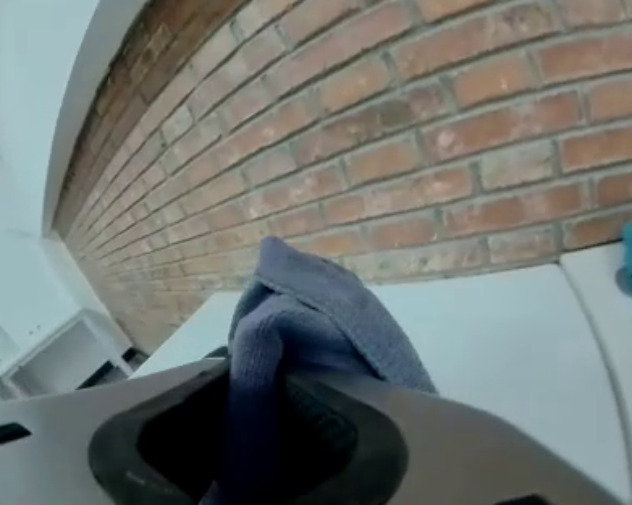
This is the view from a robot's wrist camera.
Query: Depth of the spot at pixel [299, 366] from the viewer?
Result: 99 mm
Query: I want to know how far the spot at pixel [348, 381] is from the spot at pixel [474, 217].
Result: 364 mm
Query: Hey, which is nearer the camera, the spot at pixel [233, 96] or the spot at pixel [348, 381]?
Result: the spot at pixel [348, 381]
Query: How far back from the lens is the spot at pixel [83, 106]?
Result: 406 mm
